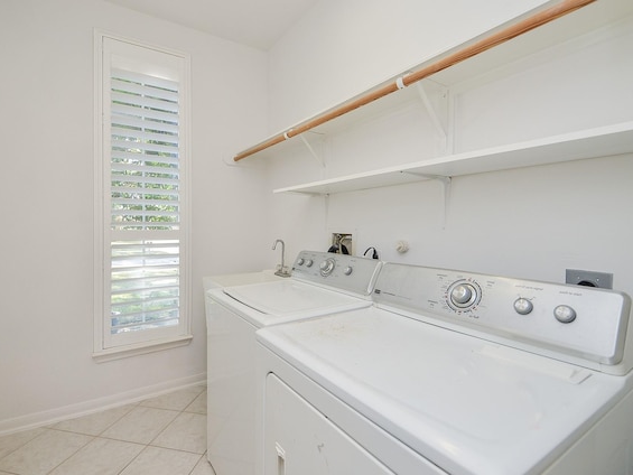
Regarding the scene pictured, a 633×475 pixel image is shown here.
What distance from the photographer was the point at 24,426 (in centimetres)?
177

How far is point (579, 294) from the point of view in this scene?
2.55 feet

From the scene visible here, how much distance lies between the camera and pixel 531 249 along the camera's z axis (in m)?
1.10

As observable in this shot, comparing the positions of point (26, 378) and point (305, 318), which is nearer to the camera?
point (305, 318)

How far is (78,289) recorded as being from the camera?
194cm

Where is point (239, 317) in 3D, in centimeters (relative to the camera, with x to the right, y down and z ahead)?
(-31, 31, 116)

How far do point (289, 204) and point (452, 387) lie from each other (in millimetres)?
1912

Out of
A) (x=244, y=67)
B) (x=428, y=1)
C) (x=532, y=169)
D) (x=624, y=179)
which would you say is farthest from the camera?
(x=244, y=67)

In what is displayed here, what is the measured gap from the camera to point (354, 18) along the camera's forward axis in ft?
5.90

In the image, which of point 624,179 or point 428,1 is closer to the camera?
point 624,179

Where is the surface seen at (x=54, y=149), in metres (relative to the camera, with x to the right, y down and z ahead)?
(-1.70, -0.57, 1.85)

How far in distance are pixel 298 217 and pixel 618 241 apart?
1712 mm

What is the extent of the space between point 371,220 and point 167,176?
1566 mm

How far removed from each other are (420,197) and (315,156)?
80 cm

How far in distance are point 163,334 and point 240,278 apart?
2.49 feet

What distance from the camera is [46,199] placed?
1.84 meters

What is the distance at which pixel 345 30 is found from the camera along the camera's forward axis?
186 cm

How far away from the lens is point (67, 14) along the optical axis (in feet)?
6.12

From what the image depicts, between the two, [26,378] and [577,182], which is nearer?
[577,182]

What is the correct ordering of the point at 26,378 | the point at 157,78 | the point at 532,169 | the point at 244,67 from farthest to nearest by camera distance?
the point at 244,67 → the point at 157,78 → the point at 26,378 → the point at 532,169

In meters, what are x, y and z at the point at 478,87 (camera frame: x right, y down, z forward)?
(0.64, -0.60, 1.23)

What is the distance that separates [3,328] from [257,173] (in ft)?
6.64

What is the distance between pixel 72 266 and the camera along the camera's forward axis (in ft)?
6.31
